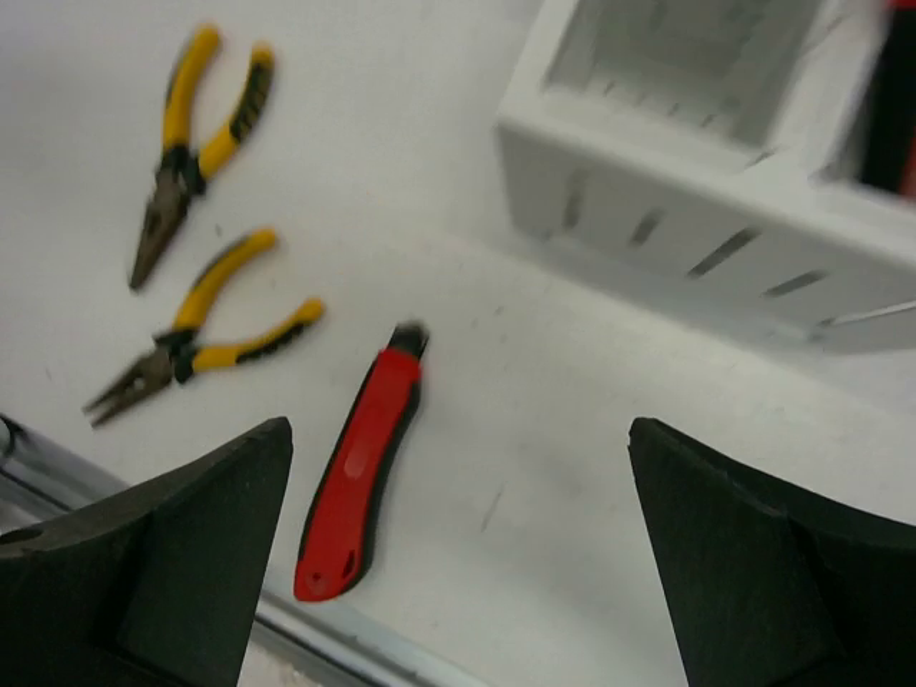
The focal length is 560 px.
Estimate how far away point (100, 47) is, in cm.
32.4
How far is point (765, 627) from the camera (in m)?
0.084
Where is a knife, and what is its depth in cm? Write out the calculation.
Position in the image: (358, 480)
Edges: (320, 601), (403, 325)
Size in the image = √((403 - 320)² + (601 - 325)²) = 288 px
Real size ≈ 14.2 cm
Distance from the camera = focal length · real size / size in the image = 560 · 14.2 / 288 = 27.6 cm
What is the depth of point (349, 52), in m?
0.306
